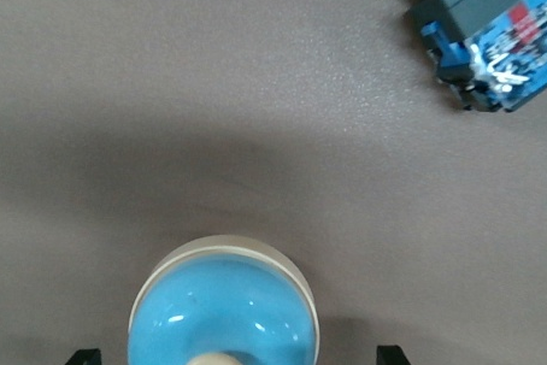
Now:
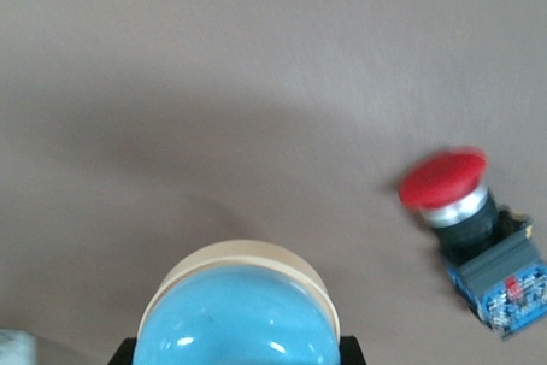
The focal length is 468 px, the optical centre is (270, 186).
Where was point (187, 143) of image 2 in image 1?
out of view
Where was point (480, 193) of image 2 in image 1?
out of view
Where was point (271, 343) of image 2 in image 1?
moved
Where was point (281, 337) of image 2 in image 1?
moved
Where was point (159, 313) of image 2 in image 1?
moved
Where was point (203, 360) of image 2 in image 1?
moved
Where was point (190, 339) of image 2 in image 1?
moved
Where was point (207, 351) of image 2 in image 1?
moved
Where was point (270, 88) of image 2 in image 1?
out of view
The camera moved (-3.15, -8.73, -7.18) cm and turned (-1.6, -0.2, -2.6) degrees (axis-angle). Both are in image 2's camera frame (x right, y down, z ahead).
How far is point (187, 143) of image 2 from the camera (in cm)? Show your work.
Match in image 1: out of view, so can't triangulate
Estimated depth: about 21.4 cm
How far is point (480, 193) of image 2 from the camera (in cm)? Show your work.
Match in image 1: out of view, so can't triangulate
Estimated depth: about 18.7 cm
